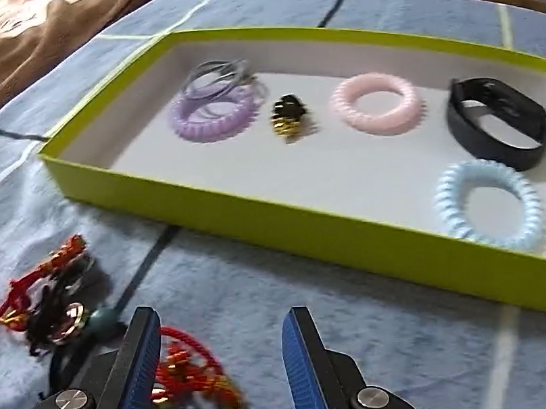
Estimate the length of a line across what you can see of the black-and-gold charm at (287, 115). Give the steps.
Real size ~ 2.4 cm
Endpoints: (281, 136), (294, 95)
Size in the image = sqrt((294 - 281)**2 + (136 - 95)**2) = 43 px
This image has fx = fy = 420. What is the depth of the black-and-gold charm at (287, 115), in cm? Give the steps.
Depth = focal length * real size / size in the image = 420 * 2.4 / 43 = 23.4 cm
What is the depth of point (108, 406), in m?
0.076
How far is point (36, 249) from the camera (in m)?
0.216
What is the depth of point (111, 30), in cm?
43.0
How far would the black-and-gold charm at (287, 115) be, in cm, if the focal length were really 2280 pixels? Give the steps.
Depth = focal length * real size / size in the image = 2280 * 2.4 / 43 = 127.3 cm
